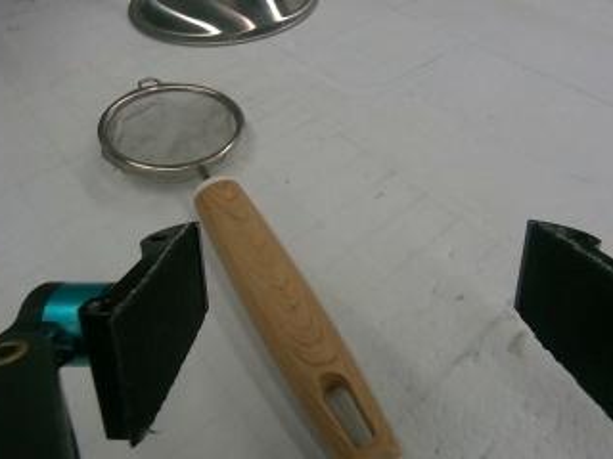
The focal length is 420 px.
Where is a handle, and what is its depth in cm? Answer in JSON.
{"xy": [282, 306], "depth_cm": 13.9}
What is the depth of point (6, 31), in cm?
30.7
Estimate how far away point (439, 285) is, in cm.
16.3
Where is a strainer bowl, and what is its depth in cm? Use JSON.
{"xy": [171, 125], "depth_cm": 22.7}
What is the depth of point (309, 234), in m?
0.181
